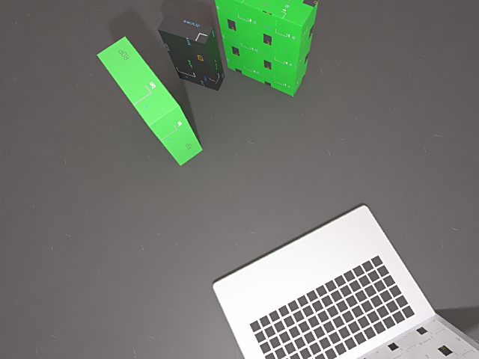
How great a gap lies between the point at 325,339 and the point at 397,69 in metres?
0.57

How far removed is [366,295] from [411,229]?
0.15 meters

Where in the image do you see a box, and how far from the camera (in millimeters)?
(193, 51), 624 millimeters

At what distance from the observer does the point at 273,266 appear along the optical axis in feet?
2.00

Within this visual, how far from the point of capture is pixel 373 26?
0.75 metres

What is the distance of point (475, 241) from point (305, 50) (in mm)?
469

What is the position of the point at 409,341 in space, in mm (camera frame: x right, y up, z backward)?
(276, -264, -539)

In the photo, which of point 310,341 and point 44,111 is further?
point 44,111

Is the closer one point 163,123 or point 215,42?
point 163,123

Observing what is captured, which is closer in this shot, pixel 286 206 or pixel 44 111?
pixel 286 206

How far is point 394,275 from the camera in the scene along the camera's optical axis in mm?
588

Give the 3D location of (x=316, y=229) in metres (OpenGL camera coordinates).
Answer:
(0.146, -0.095, -0.622)

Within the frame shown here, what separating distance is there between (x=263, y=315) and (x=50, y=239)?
45.3cm

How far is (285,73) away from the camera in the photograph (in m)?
0.66

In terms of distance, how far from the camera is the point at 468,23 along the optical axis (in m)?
0.73

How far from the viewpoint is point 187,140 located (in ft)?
2.05

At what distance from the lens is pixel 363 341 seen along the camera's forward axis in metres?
0.56

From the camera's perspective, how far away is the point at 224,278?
24.09 inches
